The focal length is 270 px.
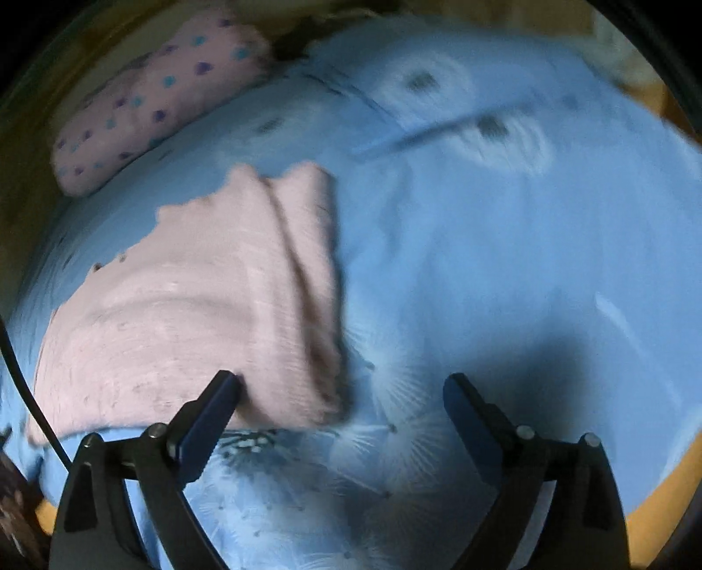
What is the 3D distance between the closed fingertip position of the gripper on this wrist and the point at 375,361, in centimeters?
1.7

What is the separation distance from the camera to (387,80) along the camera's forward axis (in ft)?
0.78

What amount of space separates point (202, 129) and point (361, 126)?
46.9 centimetres

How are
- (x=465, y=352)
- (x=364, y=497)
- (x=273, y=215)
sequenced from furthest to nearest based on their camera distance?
(x=273, y=215), (x=465, y=352), (x=364, y=497)

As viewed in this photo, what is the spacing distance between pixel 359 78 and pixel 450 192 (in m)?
0.26

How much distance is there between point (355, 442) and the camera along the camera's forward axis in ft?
0.37

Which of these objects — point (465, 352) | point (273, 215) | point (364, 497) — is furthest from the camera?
point (273, 215)

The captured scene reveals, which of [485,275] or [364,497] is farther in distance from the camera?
[485,275]

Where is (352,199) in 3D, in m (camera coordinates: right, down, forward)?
(0.009, -0.078, 0.201)

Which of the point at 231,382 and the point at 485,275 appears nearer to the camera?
the point at 231,382

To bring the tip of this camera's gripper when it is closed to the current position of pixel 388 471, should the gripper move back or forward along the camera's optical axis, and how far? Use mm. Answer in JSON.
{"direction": "back", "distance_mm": 26}

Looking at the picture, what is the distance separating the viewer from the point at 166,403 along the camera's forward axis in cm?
12.2

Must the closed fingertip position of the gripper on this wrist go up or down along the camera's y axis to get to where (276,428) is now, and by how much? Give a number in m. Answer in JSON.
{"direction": "down", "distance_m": 0.026}

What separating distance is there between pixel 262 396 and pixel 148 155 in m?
0.82

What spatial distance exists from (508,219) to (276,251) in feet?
0.52

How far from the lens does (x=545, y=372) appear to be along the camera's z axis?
10.4cm

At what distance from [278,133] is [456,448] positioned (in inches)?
15.09

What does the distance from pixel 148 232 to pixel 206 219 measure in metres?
0.14

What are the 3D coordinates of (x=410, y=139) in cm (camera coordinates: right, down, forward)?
(6.6, -15.4, 22.0)

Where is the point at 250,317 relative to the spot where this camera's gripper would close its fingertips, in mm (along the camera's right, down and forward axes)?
(-50, -26, 12)

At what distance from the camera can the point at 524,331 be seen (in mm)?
118

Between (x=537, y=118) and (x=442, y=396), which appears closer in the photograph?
(x=442, y=396)

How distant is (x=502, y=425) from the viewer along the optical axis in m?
0.07

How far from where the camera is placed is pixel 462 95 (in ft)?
0.66

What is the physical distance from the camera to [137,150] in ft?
1.82

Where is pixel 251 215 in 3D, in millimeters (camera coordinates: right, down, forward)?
(-67, -63, 187)

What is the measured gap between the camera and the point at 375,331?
0.463 feet
